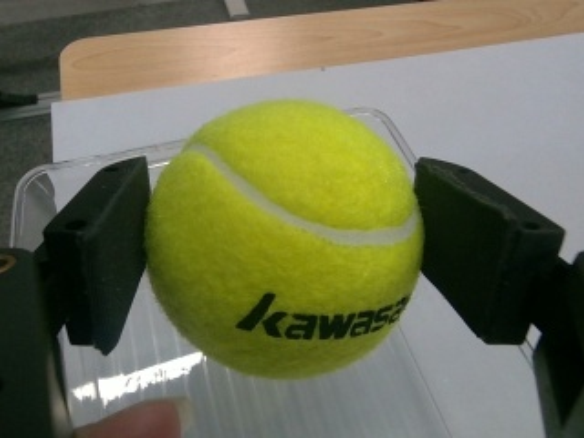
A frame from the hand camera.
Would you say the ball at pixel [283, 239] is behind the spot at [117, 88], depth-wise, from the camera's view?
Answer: no
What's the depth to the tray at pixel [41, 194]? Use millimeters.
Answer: 149 millimeters
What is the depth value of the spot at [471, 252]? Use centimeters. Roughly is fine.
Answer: 9 centimeters
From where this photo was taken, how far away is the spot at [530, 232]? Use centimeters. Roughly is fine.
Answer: 8 centimeters
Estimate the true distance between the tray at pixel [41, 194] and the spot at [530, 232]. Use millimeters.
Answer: 161 millimeters
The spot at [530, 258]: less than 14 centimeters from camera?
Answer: yes
